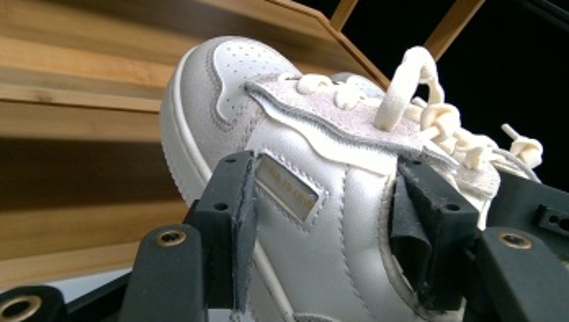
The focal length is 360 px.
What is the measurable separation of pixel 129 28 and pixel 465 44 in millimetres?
1138

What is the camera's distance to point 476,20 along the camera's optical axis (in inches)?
42.17

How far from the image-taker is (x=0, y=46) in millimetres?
151

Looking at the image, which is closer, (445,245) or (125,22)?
(445,245)

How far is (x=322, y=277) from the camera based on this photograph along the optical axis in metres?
0.088

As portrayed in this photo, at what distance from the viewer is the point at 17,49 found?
15.4 centimetres

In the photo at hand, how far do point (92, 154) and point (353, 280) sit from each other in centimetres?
35.2

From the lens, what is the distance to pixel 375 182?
3.63 inches

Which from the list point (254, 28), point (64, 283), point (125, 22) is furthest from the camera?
point (254, 28)

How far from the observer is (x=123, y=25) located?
0.219 meters

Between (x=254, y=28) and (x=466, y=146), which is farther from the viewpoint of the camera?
(x=254, y=28)

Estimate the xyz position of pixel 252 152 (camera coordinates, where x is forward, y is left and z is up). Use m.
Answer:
(0.100, 0.009, 0.002)

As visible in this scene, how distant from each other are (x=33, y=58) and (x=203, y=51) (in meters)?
0.078

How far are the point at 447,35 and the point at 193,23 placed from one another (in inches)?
8.91

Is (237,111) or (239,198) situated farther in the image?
(237,111)

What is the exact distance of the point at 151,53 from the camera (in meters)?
0.210

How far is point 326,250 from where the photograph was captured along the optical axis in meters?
0.089

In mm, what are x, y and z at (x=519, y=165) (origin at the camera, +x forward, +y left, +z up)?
(148, -99, -2)

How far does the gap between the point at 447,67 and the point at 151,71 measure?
114.9 cm

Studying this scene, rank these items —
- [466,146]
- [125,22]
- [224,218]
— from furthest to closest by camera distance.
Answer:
1. [125,22]
2. [466,146]
3. [224,218]

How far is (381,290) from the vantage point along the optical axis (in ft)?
0.272

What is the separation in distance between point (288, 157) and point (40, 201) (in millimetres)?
295

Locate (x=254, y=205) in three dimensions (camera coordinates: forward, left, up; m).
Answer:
(0.096, 0.008, -0.012)
